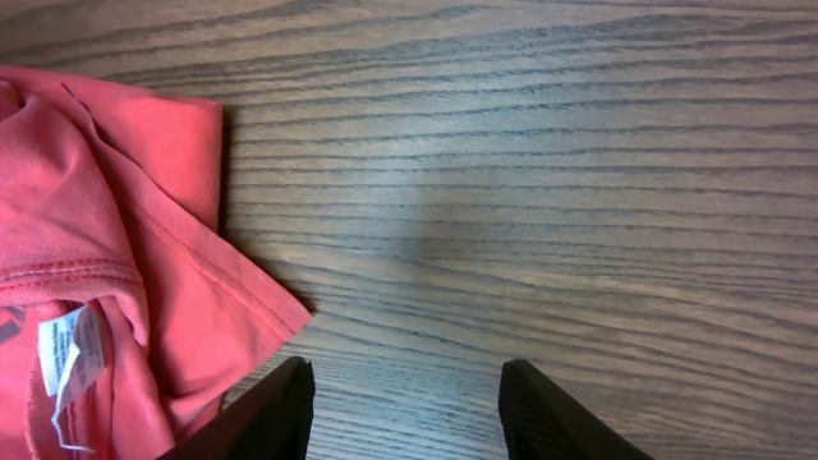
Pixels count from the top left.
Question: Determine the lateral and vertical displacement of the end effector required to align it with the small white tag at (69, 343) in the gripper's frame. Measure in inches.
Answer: Left: 5.2 in / down: 1.5 in

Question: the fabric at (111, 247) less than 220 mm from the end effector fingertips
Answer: Yes

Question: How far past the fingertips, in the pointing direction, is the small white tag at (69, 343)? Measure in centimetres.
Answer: 5.6 cm

